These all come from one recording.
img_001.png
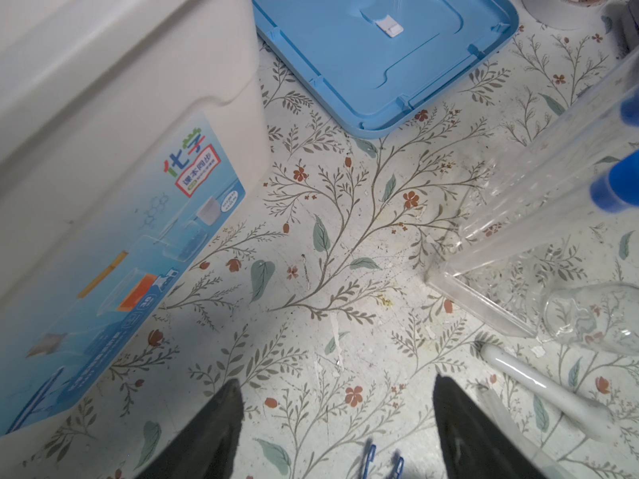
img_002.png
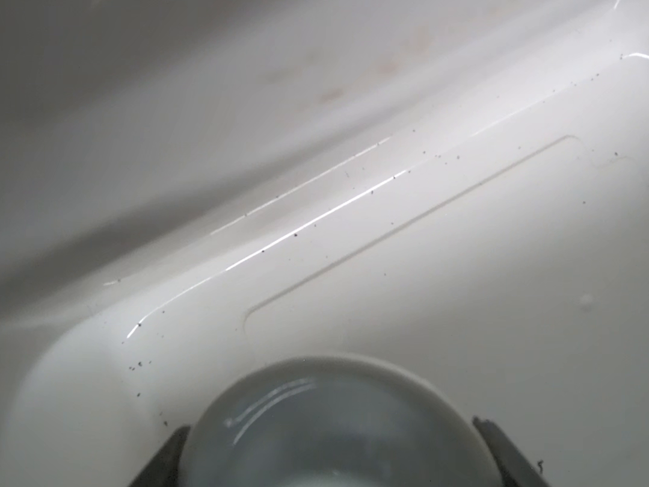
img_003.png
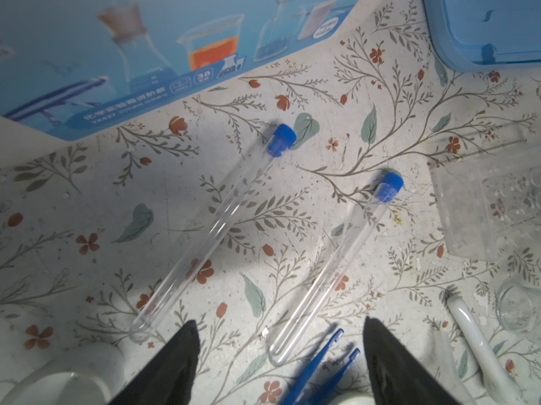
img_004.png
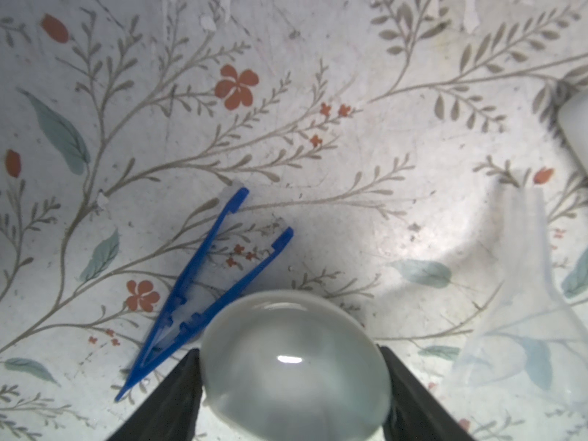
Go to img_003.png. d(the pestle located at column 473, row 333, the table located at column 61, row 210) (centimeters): 31.8
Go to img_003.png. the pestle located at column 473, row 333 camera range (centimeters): 18.6
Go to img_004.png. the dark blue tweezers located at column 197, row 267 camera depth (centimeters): 9.9
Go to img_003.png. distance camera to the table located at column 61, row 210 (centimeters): 14.3
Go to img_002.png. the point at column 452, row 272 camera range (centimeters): 18.1
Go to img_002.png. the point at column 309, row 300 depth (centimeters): 17.8
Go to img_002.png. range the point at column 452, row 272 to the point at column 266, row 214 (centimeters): 8.5
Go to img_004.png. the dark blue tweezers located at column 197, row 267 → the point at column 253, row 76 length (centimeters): 6.9
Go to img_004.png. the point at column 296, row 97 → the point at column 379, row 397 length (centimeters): 9.5
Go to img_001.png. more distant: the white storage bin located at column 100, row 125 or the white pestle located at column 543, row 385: white pestle
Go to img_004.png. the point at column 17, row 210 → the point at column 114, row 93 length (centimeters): 6.2
